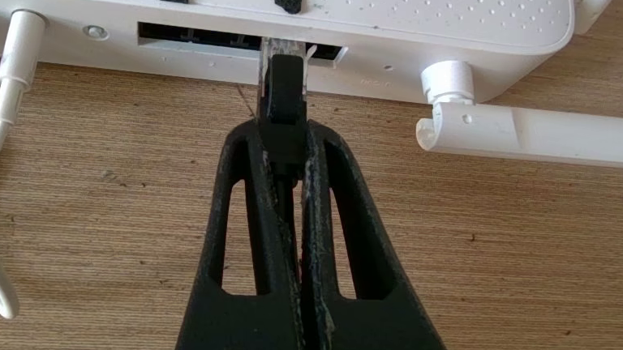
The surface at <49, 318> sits 126 millimeters from the camera.
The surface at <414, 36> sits 144 millimeters from the camera.
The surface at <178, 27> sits 133 millimeters from the camera.
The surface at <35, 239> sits 131 millimeters from the camera.
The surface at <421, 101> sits 177 millimeters from the camera.
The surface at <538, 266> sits 171 millimeters from the camera.
